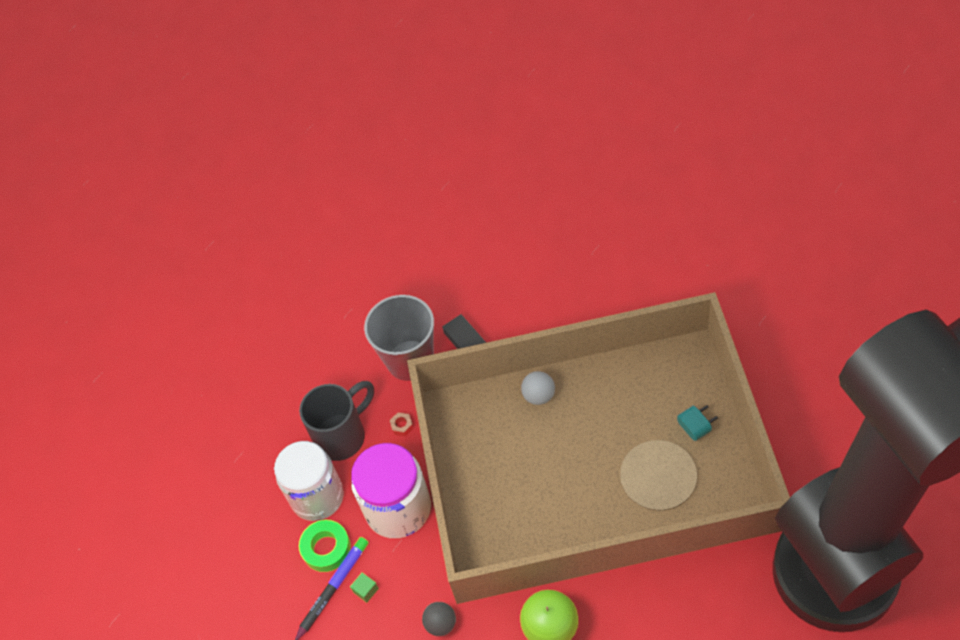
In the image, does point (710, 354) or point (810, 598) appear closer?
point (810, 598)

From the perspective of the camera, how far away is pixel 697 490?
149.0cm

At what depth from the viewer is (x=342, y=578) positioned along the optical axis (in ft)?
4.825

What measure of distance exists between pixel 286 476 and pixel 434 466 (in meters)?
0.176

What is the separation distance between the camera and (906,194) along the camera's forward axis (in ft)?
5.559

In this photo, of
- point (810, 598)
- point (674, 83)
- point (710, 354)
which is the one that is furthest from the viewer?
point (674, 83)

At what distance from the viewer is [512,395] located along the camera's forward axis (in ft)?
5.209

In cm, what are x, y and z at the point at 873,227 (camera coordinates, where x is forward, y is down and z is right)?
(167.1, -12.6, 53.7)

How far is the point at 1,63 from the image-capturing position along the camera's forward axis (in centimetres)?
203.2

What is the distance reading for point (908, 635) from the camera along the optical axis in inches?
54.03

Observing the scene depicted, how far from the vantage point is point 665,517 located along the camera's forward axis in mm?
1475

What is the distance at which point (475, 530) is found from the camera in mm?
1493

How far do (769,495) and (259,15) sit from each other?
3.792ft

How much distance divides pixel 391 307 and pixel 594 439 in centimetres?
31.3

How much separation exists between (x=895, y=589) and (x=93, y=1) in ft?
5.187

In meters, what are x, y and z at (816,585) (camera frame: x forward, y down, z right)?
(1.372, 0.298, 0.377)

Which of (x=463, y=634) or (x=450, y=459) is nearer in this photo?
(x=463, y=634)
